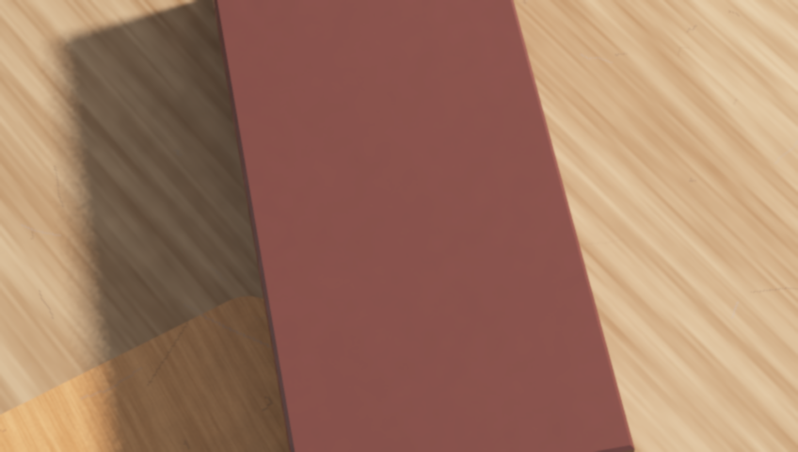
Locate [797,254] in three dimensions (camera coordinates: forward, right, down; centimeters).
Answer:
(45.6, 9.6, 0.7)

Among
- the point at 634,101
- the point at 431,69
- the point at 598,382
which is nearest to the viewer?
the point at 598,382

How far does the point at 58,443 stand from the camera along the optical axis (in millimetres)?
432

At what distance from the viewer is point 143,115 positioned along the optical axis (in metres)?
0.478

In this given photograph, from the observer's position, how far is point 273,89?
443mm

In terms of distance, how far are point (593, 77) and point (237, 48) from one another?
94 mm

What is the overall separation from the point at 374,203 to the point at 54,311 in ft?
0.274

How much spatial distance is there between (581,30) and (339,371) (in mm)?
132

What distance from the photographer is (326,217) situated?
42.6cm

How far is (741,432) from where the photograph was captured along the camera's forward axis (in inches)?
17.02

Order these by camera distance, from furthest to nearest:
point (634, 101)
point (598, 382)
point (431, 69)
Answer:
point (634, 101) > point (431, 69) > point (598, 382)

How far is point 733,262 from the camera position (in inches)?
17.91

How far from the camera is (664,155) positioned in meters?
0.470

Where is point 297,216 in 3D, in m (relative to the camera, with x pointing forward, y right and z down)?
(0.426, -0.023, -0.002)

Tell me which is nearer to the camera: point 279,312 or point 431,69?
point 279,312

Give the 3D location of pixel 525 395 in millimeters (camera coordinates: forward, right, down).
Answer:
(403, 27, 36)

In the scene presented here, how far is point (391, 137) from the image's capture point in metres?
0.436

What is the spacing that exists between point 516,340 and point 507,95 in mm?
64

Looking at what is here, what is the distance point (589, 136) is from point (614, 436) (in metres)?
0.101

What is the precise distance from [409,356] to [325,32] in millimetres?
89

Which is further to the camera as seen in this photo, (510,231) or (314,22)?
(314,22)

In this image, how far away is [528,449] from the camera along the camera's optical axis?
1.301 feet
